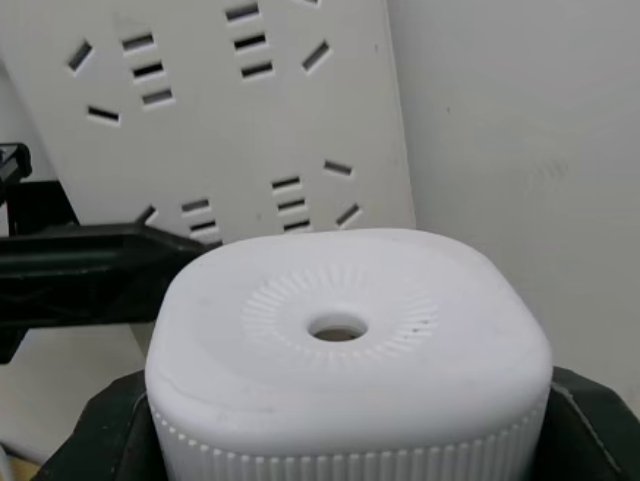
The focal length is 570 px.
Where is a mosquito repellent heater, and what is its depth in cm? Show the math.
Pixel: (347, 382)
Opposite edges: (162, 446), (543, 418)
Apparent size = √((543 − 162)² + (446 − 418)²) = 382 px
Actual size ≈ 5.0 cm
Depth = focal length × actual size / apparent size = 570 × 5.0 / 382 = 7.5 cm
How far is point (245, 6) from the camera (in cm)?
12.5
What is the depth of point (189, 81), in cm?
13.4
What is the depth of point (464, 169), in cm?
16.6
